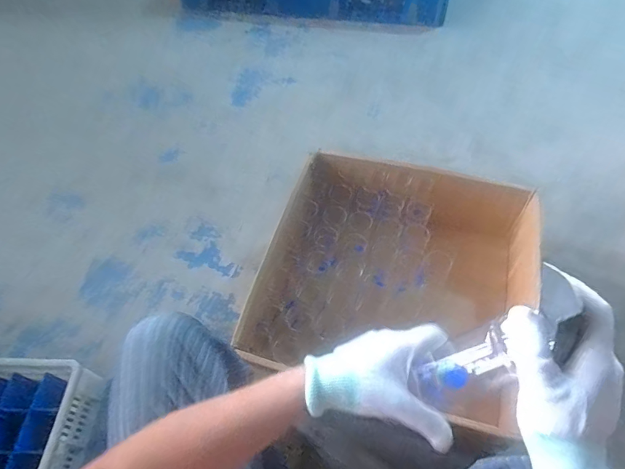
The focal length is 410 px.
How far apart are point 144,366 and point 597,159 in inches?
53.10

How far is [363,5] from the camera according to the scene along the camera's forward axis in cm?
182.4

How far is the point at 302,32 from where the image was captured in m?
1.85

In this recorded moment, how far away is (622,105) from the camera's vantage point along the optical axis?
135.4 centimetres

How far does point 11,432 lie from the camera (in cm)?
79.7

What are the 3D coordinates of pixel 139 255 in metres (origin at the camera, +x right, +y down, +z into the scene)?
(-0.483, 0.059, 1.138)

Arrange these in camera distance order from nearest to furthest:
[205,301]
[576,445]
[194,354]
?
[576,445], [194,354], [205,301]

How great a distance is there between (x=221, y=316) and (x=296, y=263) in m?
0.28

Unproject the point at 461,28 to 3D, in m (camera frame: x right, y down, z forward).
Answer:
(0.626, -0.870, 1.720)

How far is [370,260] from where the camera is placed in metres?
0.89

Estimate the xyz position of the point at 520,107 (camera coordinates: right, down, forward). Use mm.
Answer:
(685, -418, 1342)

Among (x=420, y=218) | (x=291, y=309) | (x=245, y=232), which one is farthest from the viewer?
(x=245, y=232)

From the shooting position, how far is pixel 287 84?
5.206ft

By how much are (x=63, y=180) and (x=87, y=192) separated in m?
0.15

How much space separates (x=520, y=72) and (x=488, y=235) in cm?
78.1

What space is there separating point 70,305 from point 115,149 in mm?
567

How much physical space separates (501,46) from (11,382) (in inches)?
72.84

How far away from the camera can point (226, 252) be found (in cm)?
112.2

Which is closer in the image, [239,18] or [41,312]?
[41,312]

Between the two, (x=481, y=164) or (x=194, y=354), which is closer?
(x=194, y=354)

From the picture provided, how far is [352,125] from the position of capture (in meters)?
1.41

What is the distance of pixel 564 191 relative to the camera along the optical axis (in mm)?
1176
